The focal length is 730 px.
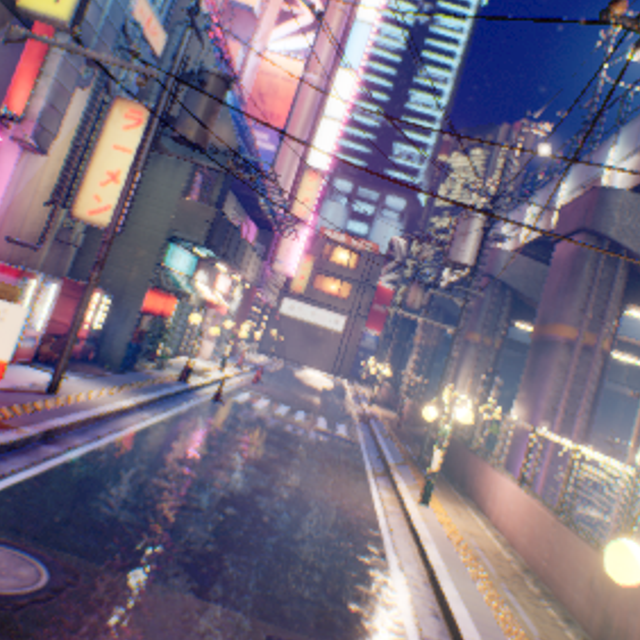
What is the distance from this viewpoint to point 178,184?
865 inches

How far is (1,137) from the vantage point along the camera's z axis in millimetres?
15273

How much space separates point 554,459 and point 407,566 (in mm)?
10674

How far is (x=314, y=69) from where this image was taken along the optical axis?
43.6 metres

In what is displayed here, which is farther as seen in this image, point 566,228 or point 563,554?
point 566,228

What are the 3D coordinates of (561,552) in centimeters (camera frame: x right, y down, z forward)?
(375, 349, 1172)

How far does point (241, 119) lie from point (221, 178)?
9.79m

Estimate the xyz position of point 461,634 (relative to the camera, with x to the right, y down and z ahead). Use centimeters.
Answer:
(160, 344, 865)

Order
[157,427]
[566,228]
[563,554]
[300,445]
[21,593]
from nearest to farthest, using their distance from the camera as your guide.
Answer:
[21,593], [563,554], [157,427], [300,445], [566,228]

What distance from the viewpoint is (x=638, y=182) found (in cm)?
1954

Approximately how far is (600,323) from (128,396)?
12.9 m

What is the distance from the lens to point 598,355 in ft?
67.2

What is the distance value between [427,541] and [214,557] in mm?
4694

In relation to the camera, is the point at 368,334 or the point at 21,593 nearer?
the point at 21,593

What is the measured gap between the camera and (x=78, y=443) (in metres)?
12.3

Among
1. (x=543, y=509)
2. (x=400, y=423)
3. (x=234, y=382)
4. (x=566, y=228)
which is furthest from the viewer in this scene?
(x=400, y=423)

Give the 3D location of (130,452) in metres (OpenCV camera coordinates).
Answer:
(-3.24, 2.17, 12.92)

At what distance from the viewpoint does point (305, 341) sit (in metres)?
68.5

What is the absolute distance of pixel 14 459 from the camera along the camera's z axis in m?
10.3

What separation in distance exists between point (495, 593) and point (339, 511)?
3.60 m

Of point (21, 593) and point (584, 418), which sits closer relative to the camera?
point (21, 593)

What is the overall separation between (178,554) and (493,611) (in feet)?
13.5

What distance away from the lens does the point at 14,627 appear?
6063mm
